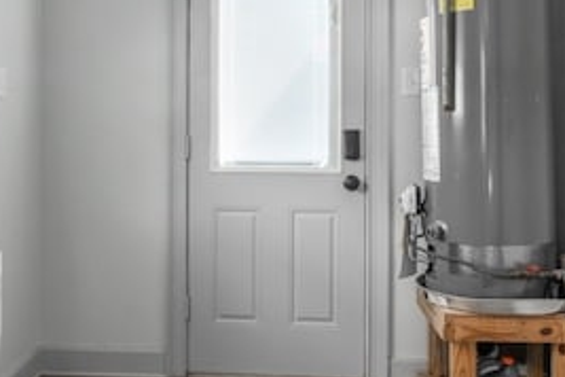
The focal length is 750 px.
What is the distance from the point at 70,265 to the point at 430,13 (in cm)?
195

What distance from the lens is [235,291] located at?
11.4 ft

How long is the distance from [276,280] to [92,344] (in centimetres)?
91

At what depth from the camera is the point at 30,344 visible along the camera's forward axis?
11.0 ft

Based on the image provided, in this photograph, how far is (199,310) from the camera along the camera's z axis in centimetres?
350

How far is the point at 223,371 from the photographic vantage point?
3524 millimetres

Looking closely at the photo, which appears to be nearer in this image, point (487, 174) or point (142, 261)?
point (487, 174)

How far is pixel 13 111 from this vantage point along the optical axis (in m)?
3.04

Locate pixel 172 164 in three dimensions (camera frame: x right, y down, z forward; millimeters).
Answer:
(-509, -114, 3431)

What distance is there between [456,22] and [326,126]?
0.88 meters

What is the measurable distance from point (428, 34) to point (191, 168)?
1.23 meters

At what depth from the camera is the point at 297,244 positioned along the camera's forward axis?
3468mm

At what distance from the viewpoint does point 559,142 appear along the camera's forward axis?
10.0ft

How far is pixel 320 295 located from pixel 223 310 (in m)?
0.45

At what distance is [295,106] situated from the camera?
3.43 meters

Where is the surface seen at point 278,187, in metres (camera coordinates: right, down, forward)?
(-0.02, -0.01, 3.44)

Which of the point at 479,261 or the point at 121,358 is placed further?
the point at 121,358

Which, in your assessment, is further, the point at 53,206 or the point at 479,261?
the point at 53,206

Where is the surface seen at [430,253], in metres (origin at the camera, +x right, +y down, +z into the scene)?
(0.55, 0.24, 2.94)

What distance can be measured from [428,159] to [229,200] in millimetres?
974

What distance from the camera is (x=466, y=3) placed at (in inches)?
106
